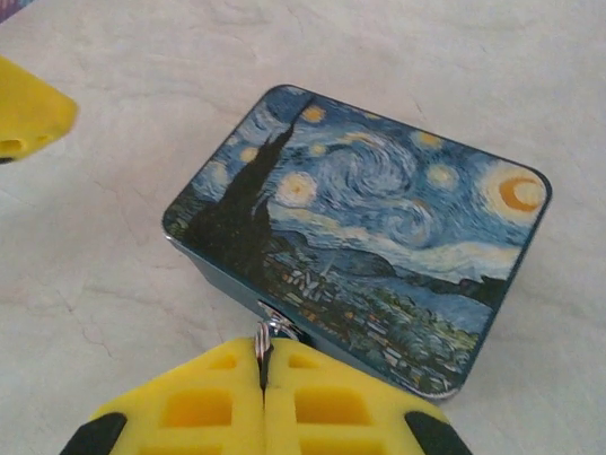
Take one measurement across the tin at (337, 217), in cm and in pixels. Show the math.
Physical size: about 17.2 cm
Edge pixels: (211, 157), (504, 296)
Size in pixels = sqrt((504 - 211)^2 + (296 - 157)^2) = 324 px
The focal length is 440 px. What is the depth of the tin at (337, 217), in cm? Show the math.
Distance = focal length * physical size / size in pixels = 440 * 17.2 / 324 = 23.4 cm
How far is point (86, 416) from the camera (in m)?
0.279
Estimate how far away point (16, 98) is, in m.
0.185
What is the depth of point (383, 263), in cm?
21.3
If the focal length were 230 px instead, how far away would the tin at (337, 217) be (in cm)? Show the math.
Distance = focal length * physical size / size in pixels = 230 * 17.2 / 324 = 12.2 cm
